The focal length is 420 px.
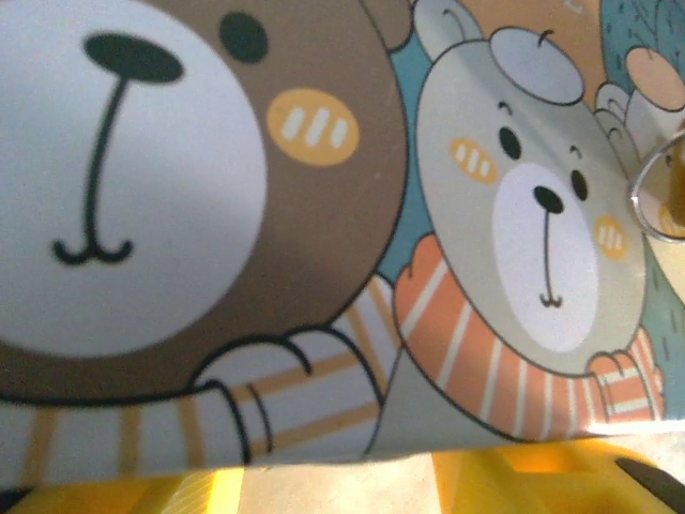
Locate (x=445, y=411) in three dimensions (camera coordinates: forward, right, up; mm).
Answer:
(68, 18, -25)

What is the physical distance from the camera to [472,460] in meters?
0.066

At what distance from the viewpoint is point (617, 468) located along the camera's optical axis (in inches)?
2.42

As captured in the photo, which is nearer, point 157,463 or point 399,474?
point 157,463

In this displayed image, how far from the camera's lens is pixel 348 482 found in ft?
0.361

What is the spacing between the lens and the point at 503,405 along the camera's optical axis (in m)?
0.072

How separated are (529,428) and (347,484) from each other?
5.7cm

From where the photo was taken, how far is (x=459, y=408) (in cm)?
6.9

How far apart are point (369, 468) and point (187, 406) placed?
0.076 metres

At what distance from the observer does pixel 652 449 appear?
18.0cm

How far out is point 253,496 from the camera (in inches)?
3.85

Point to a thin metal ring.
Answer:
[648,193]

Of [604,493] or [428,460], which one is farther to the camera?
[428,460]

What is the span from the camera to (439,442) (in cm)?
6.7

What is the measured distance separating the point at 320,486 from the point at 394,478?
0.076 ft

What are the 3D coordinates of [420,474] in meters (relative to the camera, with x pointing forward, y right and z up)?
(0.121, 0.024, -0.062)
